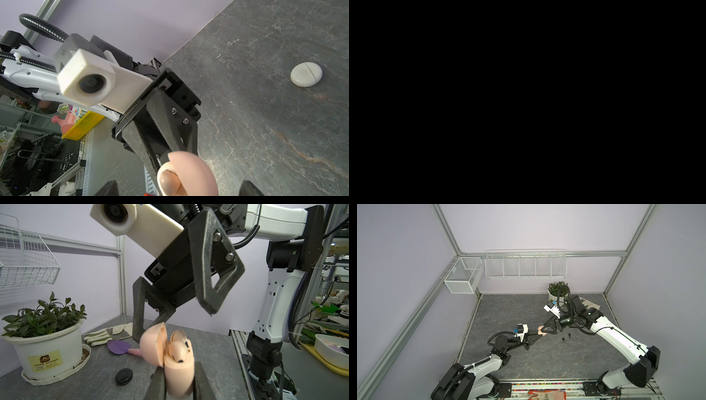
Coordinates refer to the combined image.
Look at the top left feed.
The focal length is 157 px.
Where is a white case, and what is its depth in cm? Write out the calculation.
Position in the image: (306, 73)
Endpoints: (306, 62), (306, 87)
Size in pixels = 87 - 62 = 25 px
Physical size ~ 4.9 cm
Depth = focal length * physical size / size in pixels = 157 * 4.9 / 25 = 30.8 cm
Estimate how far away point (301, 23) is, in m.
0.38
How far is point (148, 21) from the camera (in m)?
0.58
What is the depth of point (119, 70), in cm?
14.3
